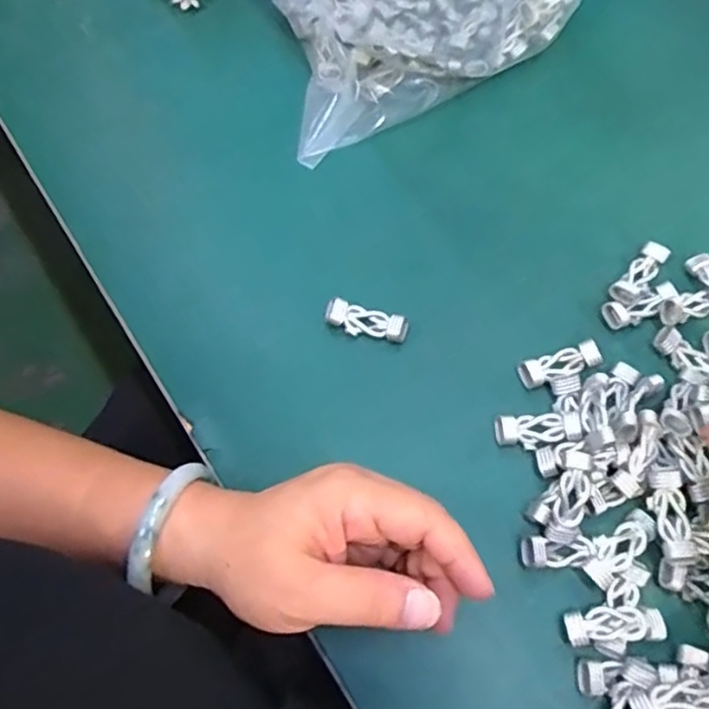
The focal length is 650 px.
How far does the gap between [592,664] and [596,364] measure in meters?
0.15

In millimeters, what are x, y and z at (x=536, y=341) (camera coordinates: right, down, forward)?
(102, -8, 360)

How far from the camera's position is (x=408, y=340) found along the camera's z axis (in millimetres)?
365

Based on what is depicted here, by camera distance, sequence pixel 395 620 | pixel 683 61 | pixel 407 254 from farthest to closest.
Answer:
pixel 683 61 > pixel 407 254 > pixel 395 620

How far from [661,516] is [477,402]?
104 mm

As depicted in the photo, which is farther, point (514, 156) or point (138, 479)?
point (514, 156)

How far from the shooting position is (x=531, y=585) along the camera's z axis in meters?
0.32

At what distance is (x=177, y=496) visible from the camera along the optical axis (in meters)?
0.30

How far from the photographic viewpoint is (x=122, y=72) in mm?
427

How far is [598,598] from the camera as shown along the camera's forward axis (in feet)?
1.04

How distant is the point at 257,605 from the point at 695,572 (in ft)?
0.69

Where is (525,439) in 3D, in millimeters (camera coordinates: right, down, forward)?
(89, 44, 339)

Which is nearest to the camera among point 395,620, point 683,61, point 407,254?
point 395,620

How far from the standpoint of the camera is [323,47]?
16.24 inches

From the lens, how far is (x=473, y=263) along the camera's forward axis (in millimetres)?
384

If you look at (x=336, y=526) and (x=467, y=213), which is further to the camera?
(x=467, y=213)

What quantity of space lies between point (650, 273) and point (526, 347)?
0.09m

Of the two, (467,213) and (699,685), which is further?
(467,213)

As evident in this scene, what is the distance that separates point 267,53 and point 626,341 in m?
0.29

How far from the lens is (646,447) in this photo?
32.4cm

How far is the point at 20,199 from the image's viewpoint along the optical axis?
1290 mm

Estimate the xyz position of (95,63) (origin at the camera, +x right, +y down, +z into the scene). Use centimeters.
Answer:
(-17.3, -19.5, 42.8)

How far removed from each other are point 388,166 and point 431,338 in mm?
117
